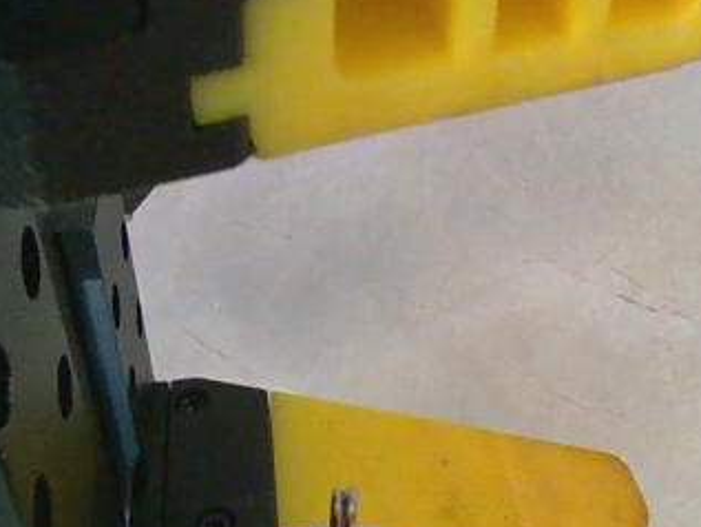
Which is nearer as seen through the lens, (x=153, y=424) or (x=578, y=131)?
(x=153, y=424)

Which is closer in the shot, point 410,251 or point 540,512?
point 540,512

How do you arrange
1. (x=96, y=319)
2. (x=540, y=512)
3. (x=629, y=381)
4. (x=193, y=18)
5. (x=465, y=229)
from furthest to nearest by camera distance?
(x=465, y=229) → (x=629, y=381) → (x=540, y=512) → (x=96, y=319) → (x=193, y=18)

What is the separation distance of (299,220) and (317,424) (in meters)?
0.096

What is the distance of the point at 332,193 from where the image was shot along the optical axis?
228 mm

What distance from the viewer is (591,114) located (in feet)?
0.713

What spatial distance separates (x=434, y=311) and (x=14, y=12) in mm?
174

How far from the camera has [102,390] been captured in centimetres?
11.0

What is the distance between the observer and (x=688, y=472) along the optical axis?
18.7 centimetres

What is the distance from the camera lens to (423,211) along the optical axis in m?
0.220

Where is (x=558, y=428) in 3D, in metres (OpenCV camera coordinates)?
(0.047, 0.037, 0.197)

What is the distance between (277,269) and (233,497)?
0.344 ft

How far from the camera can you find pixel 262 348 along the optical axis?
0.220 metres

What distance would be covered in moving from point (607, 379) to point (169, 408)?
105 mm

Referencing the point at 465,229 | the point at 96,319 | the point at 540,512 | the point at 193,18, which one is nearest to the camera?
the point at 193,18

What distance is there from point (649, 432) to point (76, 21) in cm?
17.4

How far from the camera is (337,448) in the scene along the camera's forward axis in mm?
137

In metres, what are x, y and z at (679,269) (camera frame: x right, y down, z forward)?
(0.076, 0.001, 0.200)

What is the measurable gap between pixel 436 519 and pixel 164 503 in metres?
0.040

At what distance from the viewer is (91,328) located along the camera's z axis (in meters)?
0.103

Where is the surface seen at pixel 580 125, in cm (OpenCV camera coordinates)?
(5.7, -3.4, 21.7)

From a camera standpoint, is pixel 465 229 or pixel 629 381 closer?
pixel 629 381

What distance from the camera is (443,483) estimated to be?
133 mm
